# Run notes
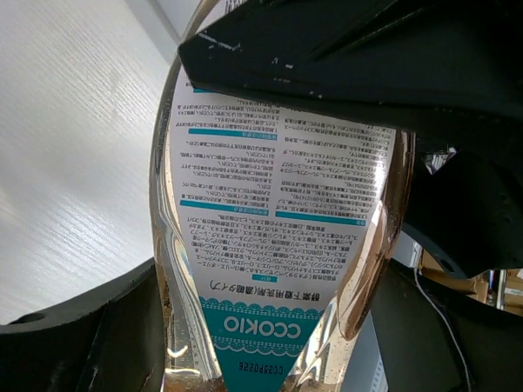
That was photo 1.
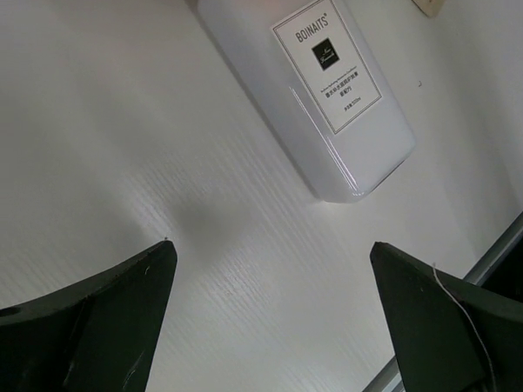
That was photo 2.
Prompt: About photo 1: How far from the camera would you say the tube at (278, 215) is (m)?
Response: 0.089 metres

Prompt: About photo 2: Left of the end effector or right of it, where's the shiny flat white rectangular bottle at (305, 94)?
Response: right

